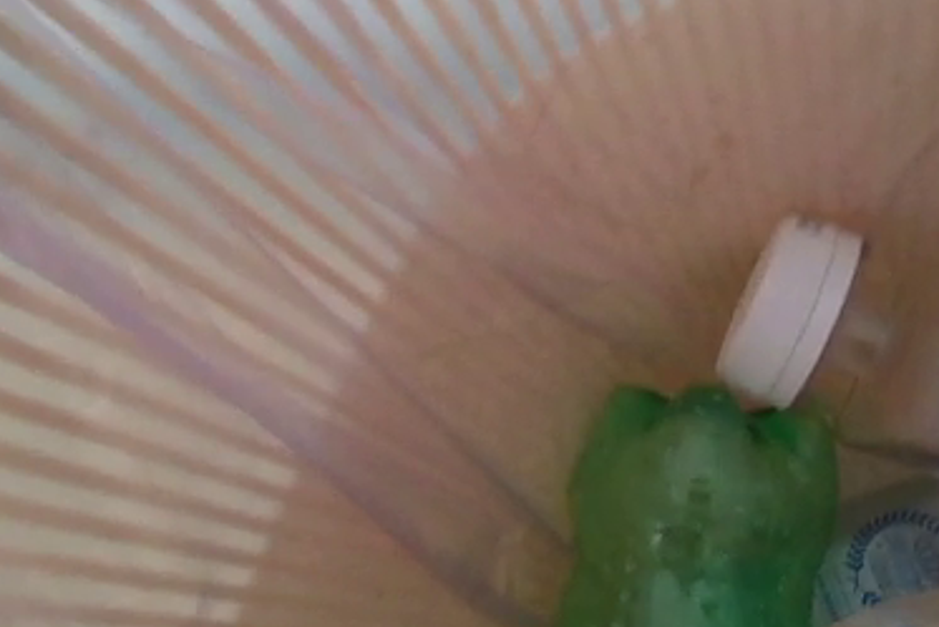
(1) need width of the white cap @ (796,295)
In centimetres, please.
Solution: That'd be about 1.9 cm.
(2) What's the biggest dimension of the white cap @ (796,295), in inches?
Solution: Estimated 1.5 in.
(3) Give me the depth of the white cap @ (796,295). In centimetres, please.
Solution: The depth is 19.7 cm.
